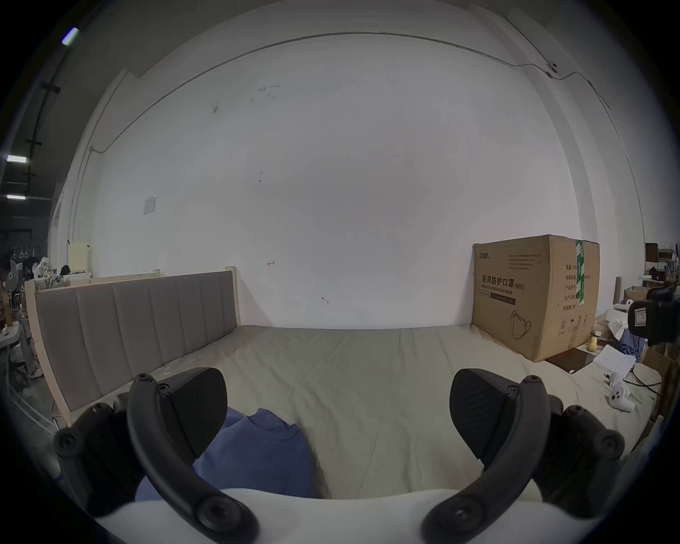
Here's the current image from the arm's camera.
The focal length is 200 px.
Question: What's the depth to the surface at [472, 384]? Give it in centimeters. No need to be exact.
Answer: 7

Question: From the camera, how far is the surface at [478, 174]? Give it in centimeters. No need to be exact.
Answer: 103

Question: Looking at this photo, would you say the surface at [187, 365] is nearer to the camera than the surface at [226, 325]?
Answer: Yes

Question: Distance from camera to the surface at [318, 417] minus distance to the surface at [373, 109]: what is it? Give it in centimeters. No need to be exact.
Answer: -65

